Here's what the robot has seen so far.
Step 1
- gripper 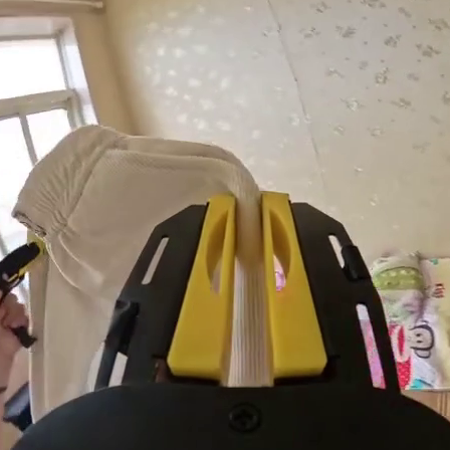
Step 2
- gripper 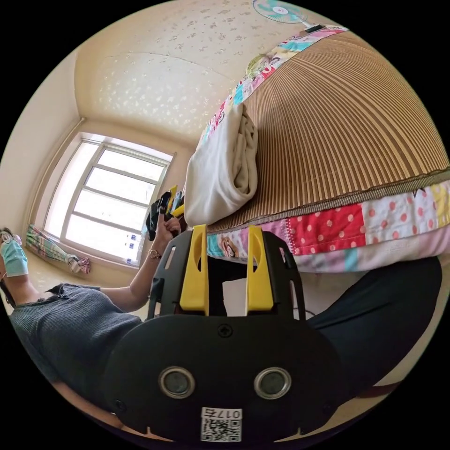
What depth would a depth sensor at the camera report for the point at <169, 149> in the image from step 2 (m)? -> 1.79 meters
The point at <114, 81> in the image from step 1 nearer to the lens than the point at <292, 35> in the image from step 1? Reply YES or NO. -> NO
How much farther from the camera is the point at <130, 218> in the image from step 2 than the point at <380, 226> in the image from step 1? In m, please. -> 0.21 meters
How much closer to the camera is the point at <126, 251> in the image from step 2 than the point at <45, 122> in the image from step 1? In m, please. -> 0.35 meters
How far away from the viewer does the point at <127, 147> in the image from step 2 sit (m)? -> 1.56 meters
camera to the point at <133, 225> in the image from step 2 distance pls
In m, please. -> 1.57 meters
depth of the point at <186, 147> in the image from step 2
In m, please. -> 1.92 meters
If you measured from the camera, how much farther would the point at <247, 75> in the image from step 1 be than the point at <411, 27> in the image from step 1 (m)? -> 0.56 meters
